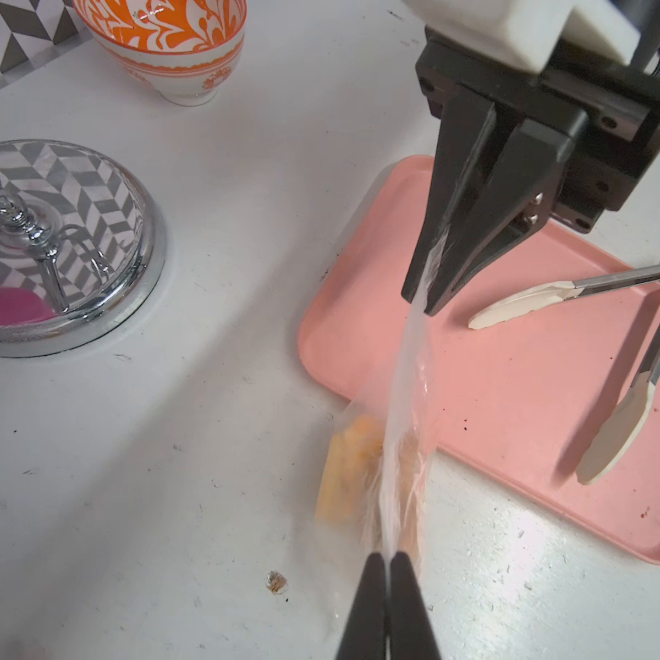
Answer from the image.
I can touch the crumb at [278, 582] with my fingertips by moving 5.2 centimeters left, 12.3 centimeters down and 7.3 centimeters forward.
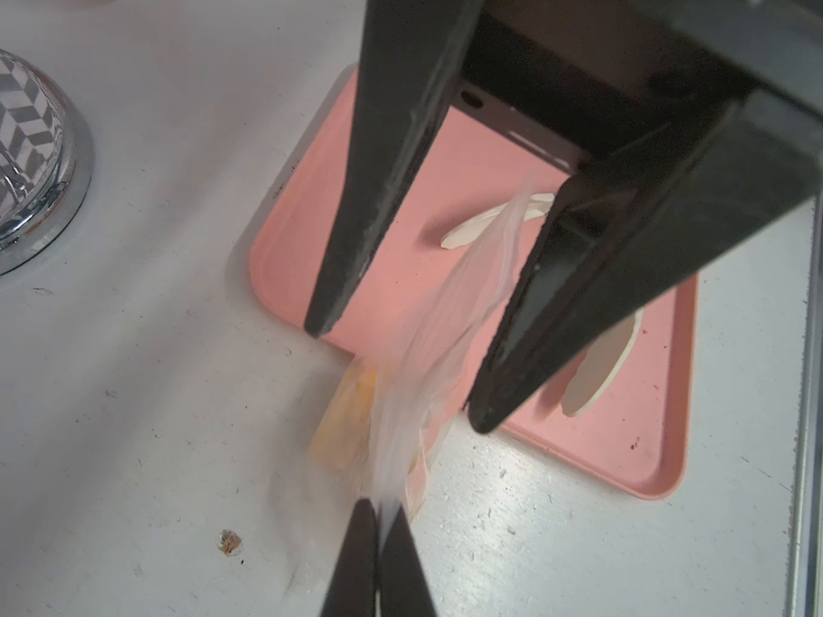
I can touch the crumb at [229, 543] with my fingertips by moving 6.5 centimeters left, 12.3 centimeters down and 6.7 centimeters forward.
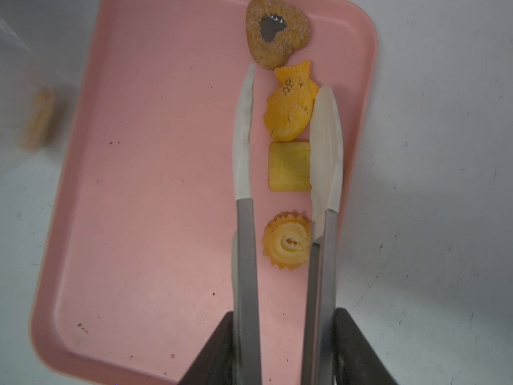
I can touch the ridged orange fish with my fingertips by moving 0.9 centimeters right, 7.4 centimeters up and 11.1 centimeters forward.
